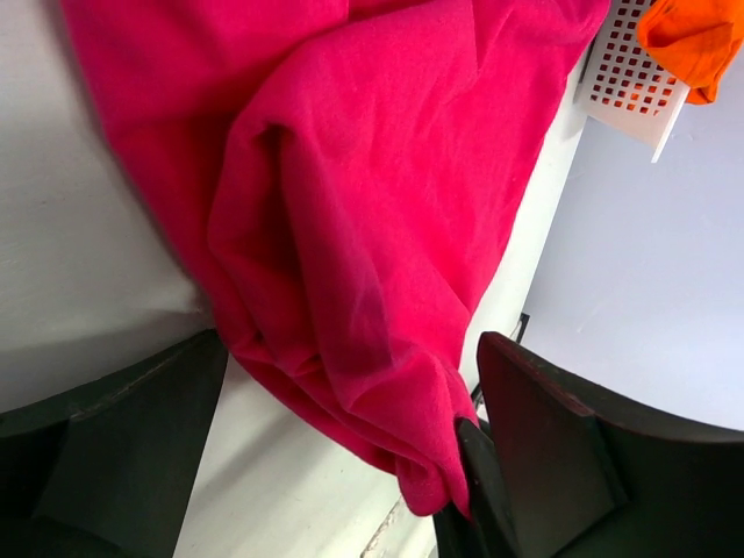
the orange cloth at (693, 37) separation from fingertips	44.4 centimetres.
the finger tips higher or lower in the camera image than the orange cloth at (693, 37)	Lower.
